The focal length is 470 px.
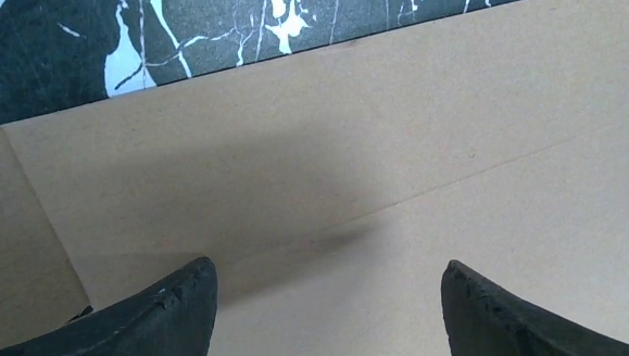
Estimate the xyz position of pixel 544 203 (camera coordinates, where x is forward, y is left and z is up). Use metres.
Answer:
(0.198, -0.100, -0.011)

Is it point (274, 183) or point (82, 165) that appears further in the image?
point (274, 183)

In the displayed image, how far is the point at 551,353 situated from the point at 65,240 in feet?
0.406

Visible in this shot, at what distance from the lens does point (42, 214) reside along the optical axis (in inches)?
5.07

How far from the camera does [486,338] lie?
102mm

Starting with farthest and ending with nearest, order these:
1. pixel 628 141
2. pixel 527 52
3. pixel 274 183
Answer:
pixel 628 141 > pixel 527 52 > pixel 274 183

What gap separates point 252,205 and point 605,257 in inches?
7.20

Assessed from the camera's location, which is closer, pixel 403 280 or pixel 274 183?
pixel 274 183

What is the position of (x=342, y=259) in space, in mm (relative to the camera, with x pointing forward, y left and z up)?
(168, -10, -30)

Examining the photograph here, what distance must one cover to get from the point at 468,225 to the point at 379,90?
69mm

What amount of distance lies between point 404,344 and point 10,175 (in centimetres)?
15.1

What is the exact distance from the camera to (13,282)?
130 millimetres

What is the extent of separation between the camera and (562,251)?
21.1 centimetres

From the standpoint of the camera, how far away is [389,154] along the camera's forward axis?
164 mm

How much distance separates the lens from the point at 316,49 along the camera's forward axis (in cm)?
14.5

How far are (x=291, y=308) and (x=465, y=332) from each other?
67 millimetres

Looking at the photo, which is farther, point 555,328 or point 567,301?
point 567,301

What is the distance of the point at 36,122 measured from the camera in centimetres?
12.4

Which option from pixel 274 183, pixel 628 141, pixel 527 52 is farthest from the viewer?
pixel 628 141

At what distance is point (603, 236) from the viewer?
219 millimetres

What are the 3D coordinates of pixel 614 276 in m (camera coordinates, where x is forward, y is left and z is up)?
(0.231, -0.155, -0.051)

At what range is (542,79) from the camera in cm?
18.0

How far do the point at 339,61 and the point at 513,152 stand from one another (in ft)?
0.275
